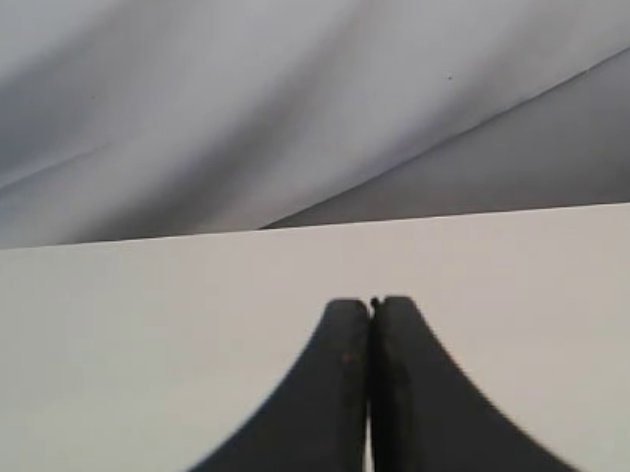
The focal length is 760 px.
What's the distance to the spot at <54, 42> from the camera position? No need to be exact. Say it as you would aloud. eighty-three centimetres
Please identify which of the spot at <184, 19> and the spot at <225, 246> is nearest the camera. the spot at <225, 246>
The spot at <564, 141> is how far from the camera? No need to be exact. Say it as you would aloud. ninety-seven centimetres
Find the depth of the spot at <564, 164>. No need to be exact. Say it as you would aloud. ninety-nine centimetres
How far does the spot at <384, 268> lie from the point of view of this shot? No need to be exact. Say it as you would aloud. sixty-three centimetres
Please report the distance between the lens and the spot at <321, 143>. No need to be exact. Say it as you would aloud. ninety-four centimetres
